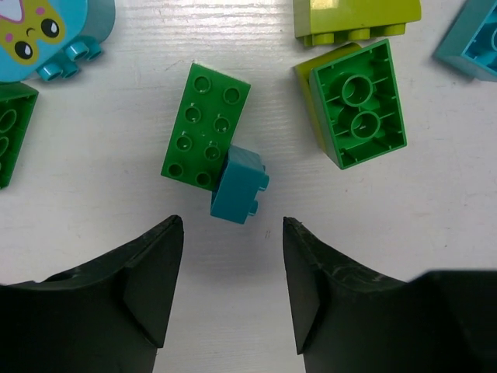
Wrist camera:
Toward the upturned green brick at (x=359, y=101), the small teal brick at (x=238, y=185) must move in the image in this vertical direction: up.
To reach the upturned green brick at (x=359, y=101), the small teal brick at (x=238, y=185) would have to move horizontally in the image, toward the right.
